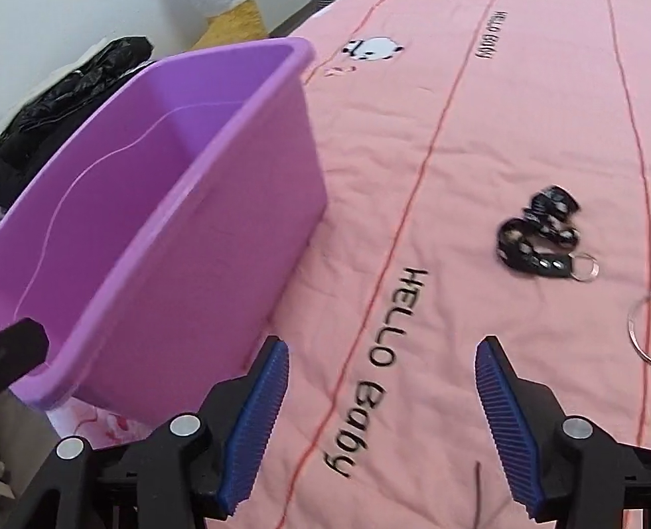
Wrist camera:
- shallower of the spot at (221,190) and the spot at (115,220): The spot at (221,190).
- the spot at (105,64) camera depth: 1.057 m.
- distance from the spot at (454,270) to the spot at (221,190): 0.215 m.
